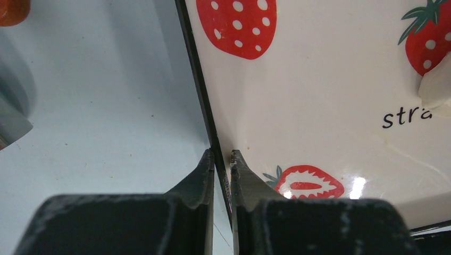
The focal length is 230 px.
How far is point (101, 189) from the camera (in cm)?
16.2
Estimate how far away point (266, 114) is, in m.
0.15
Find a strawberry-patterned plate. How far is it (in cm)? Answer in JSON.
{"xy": [315, 66], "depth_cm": 14.3}
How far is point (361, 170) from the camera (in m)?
0.18
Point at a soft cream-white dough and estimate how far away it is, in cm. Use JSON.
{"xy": [434, 92], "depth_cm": 14.7}
